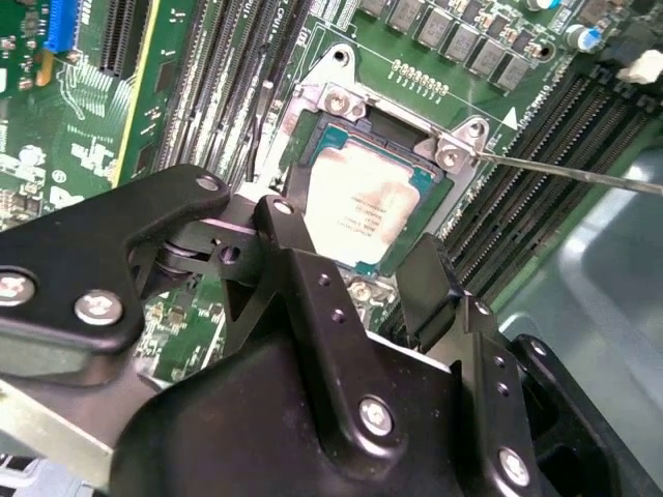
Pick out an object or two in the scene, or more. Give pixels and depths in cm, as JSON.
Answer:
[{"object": "thin lever", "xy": [581, 174], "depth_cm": 10.7}]

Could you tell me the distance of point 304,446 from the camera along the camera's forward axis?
2.43 inches

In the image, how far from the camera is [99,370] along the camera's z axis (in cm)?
6.1

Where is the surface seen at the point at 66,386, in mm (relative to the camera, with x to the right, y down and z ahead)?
(-39, 21, 60)

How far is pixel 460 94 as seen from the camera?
5.77 inches

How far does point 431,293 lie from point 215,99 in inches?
3.93

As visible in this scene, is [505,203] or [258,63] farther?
[505,203]

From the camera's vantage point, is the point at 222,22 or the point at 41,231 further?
the point at 222,22

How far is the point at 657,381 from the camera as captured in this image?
0.12 meters

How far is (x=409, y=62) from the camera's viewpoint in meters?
0.14

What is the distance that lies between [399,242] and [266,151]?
6.7cm

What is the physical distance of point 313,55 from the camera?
14.0 centimetres

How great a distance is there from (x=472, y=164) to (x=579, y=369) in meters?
0.09

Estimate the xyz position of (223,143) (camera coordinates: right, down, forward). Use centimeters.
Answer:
(-4.0, -3.8, 15.3)

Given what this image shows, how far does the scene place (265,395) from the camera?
6.6cm

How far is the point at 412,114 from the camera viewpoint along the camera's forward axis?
14.9 centimetres

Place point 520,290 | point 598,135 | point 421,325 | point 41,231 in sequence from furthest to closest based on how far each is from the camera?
point 520,290 > point 598,135 > point 421,325 > point 41,231

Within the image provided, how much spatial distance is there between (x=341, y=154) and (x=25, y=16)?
10.3 cm
